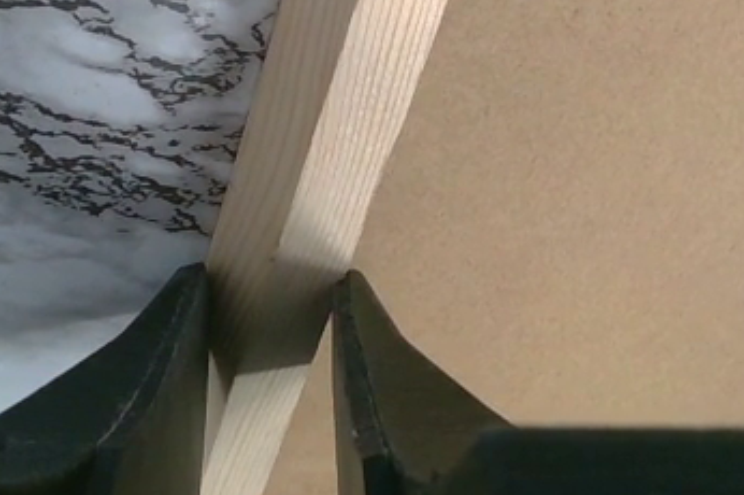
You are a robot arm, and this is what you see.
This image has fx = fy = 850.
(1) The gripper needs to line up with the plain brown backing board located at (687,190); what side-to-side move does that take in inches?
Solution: 3.6 in right
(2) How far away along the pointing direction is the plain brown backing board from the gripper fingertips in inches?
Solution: 1.5 in
